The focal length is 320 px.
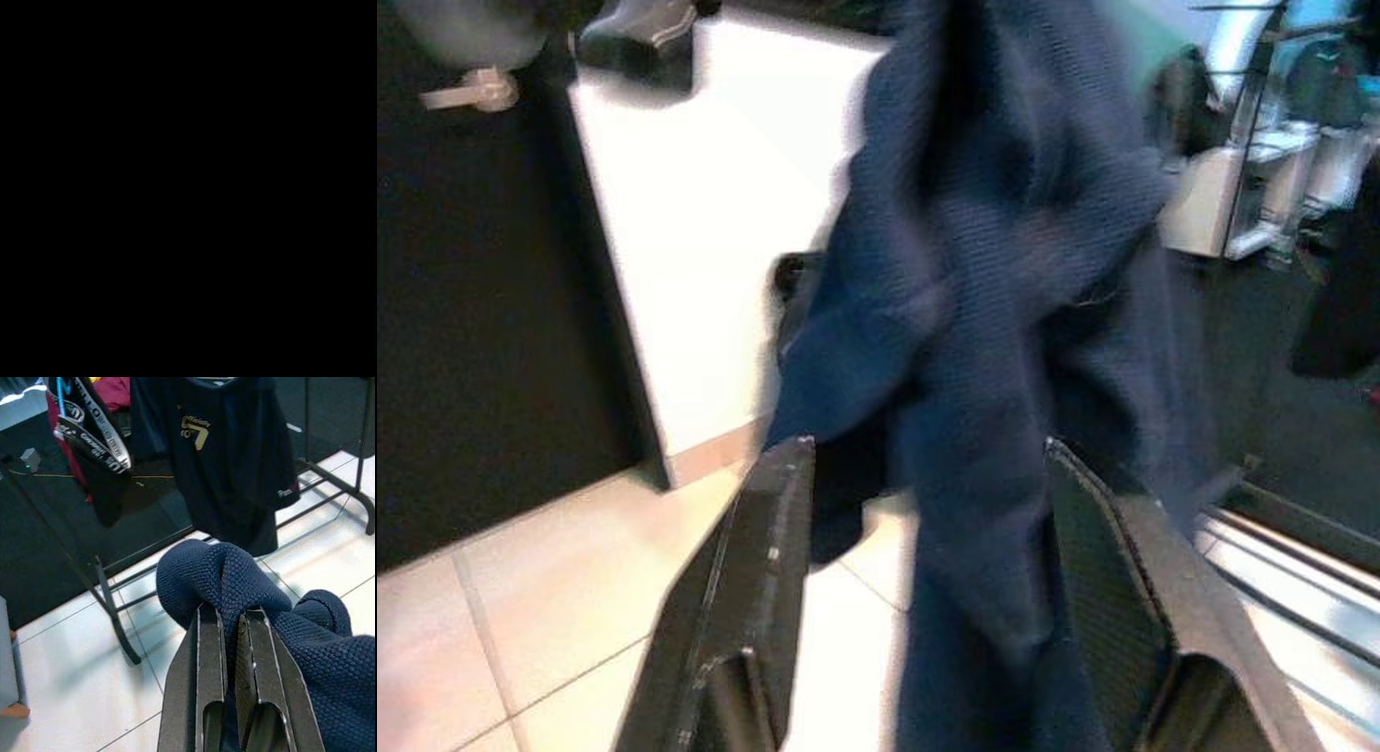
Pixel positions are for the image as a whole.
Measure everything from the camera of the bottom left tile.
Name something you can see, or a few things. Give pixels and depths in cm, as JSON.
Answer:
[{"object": "cloth", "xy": [343, 682], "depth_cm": 8.0}]

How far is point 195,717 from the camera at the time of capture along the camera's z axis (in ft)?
0.21

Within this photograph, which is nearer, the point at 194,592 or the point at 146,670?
the point at 194,592

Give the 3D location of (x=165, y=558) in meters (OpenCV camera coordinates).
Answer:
(-0.008, -0.002, 0.122)

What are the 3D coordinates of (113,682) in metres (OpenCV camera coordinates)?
(-0.237, 0.378, 1.033)

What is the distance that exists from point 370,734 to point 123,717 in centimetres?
99.4

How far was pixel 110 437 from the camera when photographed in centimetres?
61.6

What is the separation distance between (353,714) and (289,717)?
30 millimetres

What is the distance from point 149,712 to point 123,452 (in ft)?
2.39

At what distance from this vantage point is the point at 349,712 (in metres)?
0.08

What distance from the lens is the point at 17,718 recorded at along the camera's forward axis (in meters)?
1.05

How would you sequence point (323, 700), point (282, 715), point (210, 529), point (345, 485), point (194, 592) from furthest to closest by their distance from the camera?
point (345, 485), point (210, 529), point (194, 592), point (323, 700), point (282, 715)

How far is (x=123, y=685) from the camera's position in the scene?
3.340ft

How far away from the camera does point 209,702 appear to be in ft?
0.21

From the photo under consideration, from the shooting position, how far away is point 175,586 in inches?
4.44

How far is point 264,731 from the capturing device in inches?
2.52

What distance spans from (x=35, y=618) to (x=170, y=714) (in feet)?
4.55

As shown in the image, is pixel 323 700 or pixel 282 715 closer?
pixel 282 715
